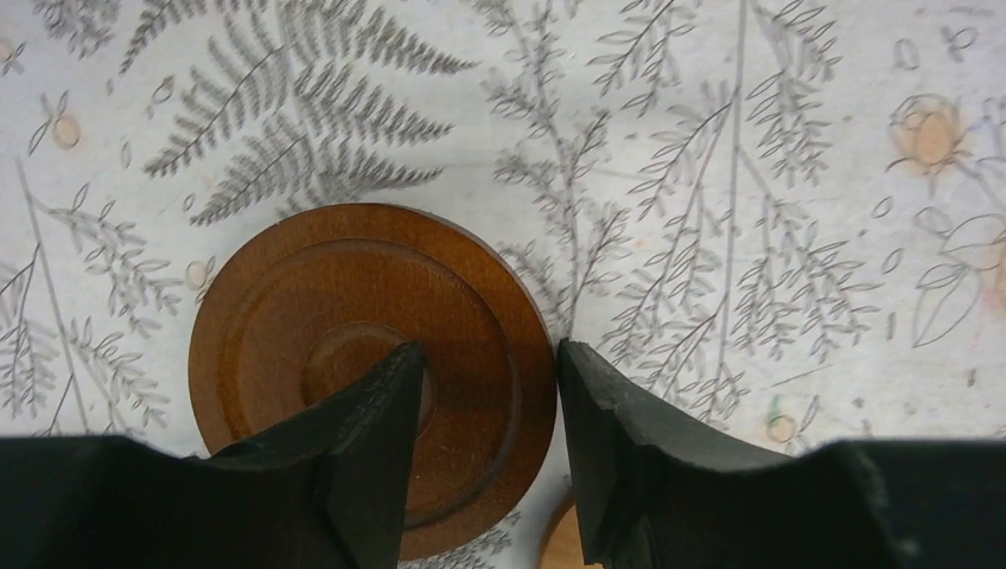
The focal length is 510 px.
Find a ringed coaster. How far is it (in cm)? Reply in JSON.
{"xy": [361, 277], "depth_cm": 14.4}
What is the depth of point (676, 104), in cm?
13.9
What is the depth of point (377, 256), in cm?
14.3
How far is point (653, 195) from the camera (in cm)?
14.3
